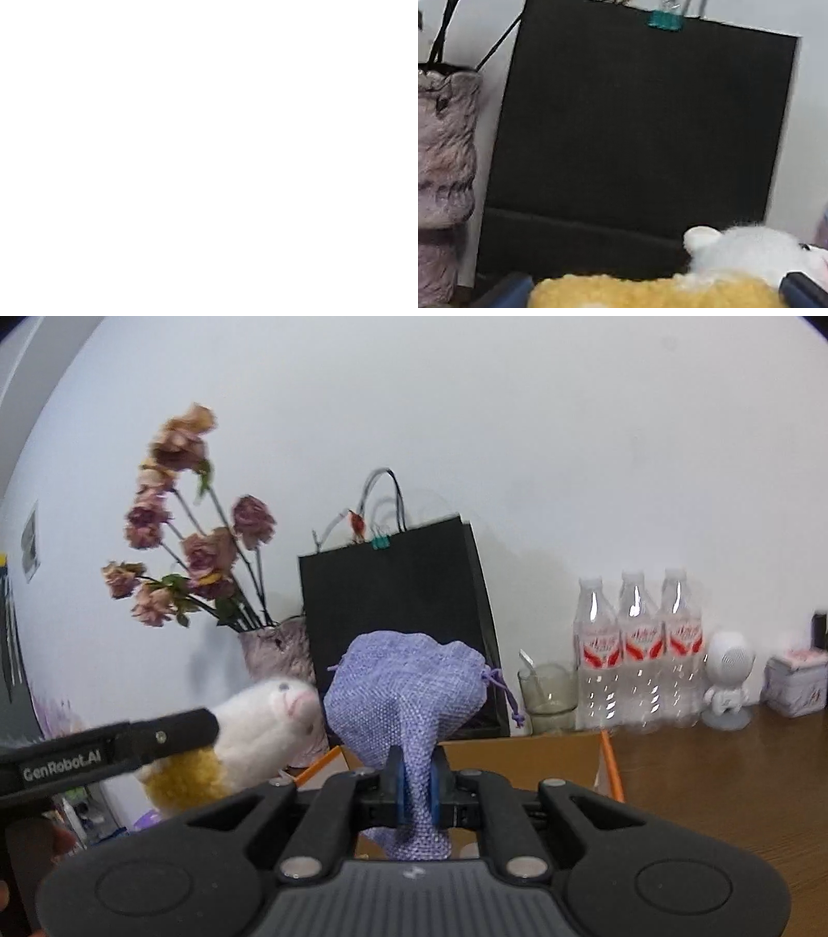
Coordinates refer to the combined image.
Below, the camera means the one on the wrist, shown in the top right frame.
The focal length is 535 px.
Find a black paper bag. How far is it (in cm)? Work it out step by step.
Pixel: (642, 143)
Edge pixels: (496, 134), (771, 187)
Span in pixels = sqrt((771 - 496)^2 + (187 - 134)^2) = 280 px
Actual span ≈ 25.2 cm
Distance from the camera = focal length * actual span / span in pixels = 535 * 25.2 / 280 = 48.1 cm
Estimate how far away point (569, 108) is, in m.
0.47
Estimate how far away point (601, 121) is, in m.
0.47
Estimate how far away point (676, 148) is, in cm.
48.1
